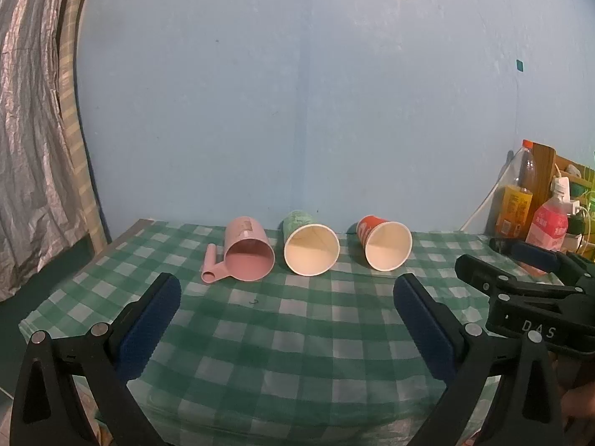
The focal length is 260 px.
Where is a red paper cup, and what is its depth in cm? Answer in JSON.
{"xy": [386, 249], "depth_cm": 42.9}
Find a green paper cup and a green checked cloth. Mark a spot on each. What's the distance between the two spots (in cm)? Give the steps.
Green paper cup: at (309, 248), depth ≈ 42.2 cm
Green checked cloth: at (287, 336), depth ≈ 27.4 cm
Difference in the image plane ≈ 8.9 cm
Depth difference = 42.2 − 27.4 = 14.8 cm
Straight-line distance = √(difference in the image plane² + depth difference²) = √(8.9² + 14.8²) = 17.3 cm
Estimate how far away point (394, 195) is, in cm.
52.3
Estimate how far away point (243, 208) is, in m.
0.540
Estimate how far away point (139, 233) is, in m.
0.475
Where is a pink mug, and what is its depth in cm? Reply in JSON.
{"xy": [248, 253], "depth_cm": 40.6}
